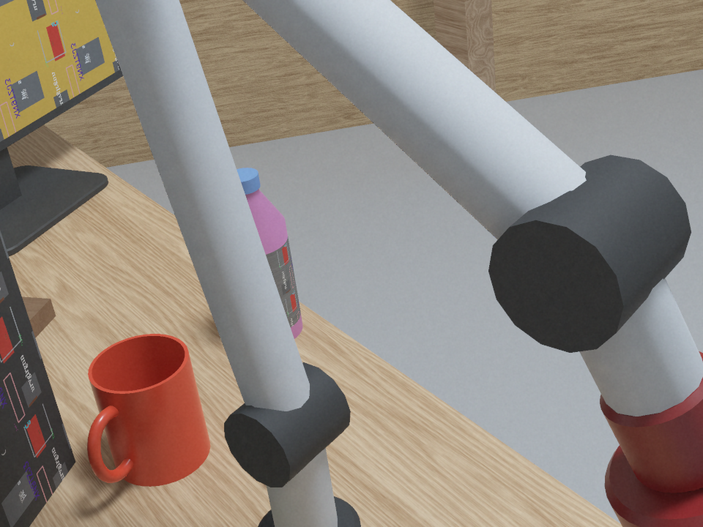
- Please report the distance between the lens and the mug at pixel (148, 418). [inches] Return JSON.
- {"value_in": 32.2}
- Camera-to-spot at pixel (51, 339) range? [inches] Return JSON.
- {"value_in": 42.0}
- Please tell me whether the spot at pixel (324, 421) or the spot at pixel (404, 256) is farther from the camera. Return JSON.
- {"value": "spot at pixel (404, 256)"}
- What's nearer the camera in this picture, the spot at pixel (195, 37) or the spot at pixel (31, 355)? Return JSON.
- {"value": "spot at pixel (31, 355)"}
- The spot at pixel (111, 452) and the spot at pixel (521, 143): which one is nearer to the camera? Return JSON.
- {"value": "spot at pixel (521, 143)"}
